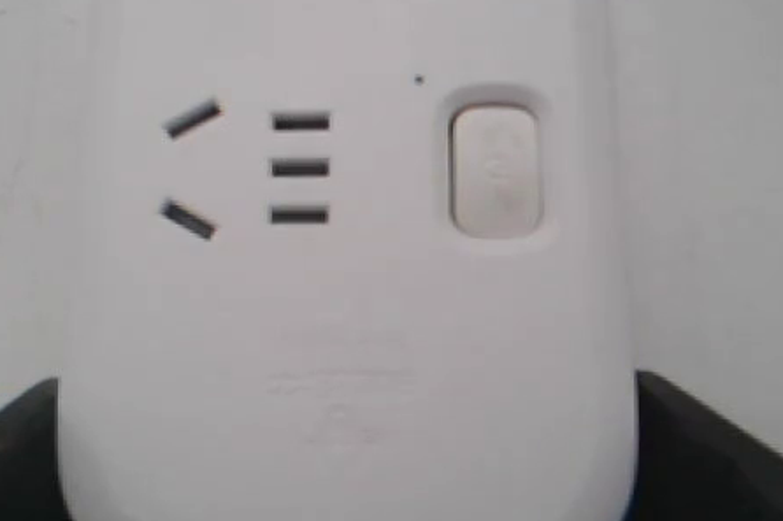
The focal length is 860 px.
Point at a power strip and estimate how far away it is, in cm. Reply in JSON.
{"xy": [350, 371], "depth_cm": 10.5}
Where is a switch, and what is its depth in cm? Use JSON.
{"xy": [494, 139], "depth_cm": 11.1}
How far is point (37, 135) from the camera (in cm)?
14.6
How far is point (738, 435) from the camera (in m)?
0.097
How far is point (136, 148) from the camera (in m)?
0.115
